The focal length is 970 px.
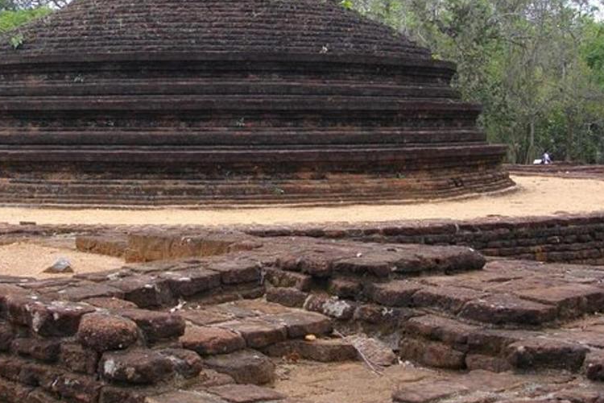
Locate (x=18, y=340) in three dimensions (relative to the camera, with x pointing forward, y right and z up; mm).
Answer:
(3702, -1094, -538)

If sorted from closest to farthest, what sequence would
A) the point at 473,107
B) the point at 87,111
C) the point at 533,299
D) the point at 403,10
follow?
the point at 533,299 → the point at 87,111 → the point at 473,107 → the point at 403,10

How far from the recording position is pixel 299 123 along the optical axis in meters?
13.2

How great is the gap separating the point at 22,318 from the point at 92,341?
48 centimetres

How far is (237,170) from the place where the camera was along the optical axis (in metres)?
12.7

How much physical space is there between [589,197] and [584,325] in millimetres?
10612

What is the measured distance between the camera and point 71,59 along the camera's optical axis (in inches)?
527

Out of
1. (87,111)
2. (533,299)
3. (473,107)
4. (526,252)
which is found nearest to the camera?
(533,299)

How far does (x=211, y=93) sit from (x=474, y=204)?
3.83m

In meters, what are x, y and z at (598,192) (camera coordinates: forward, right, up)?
(15.26, 4.56, 0.14)

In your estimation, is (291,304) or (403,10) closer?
(291,304)

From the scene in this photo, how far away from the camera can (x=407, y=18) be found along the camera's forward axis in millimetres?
26302

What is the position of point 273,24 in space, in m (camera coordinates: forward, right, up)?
(14.29, -0.42, 2.60)

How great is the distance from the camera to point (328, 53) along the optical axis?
1378 cm

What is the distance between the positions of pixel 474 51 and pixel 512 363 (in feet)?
79.1

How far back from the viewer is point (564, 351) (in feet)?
11.4

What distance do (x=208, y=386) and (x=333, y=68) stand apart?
10.8 metres

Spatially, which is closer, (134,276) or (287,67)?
(134,276)

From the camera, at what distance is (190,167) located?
12640 millimetres

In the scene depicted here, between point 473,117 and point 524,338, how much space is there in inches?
472

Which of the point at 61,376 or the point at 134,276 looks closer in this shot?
the point at 61,376

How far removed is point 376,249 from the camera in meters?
5.14

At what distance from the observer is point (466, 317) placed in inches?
157
